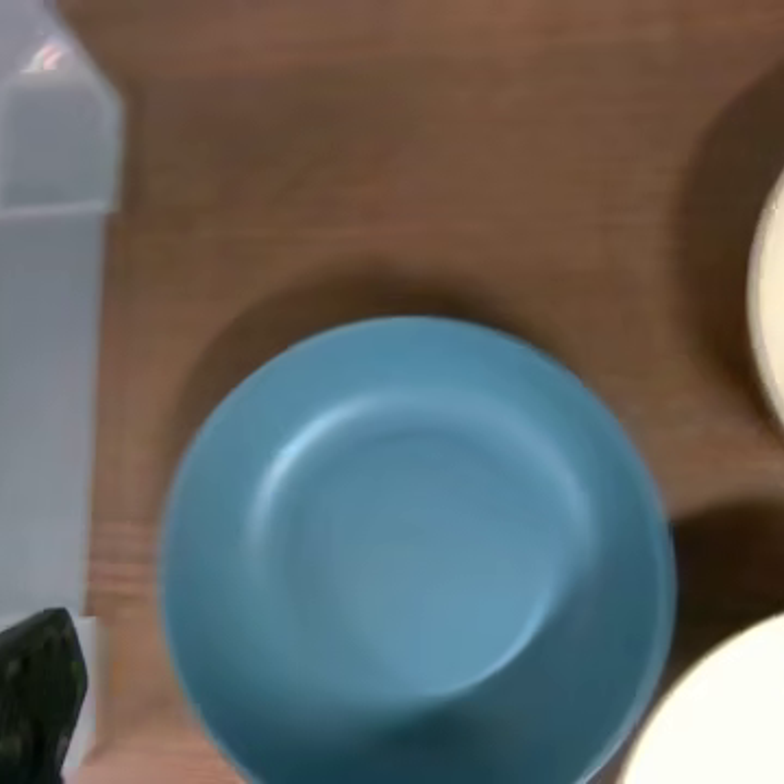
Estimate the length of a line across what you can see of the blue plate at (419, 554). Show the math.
Physical span ≈ 20.1 cm
Opposite edges: (164, 550), (669, 550)
Apparent span = 669 - 164 = 505 px
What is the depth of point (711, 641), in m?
0.301
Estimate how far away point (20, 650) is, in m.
0.084
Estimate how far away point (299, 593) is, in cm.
32.6
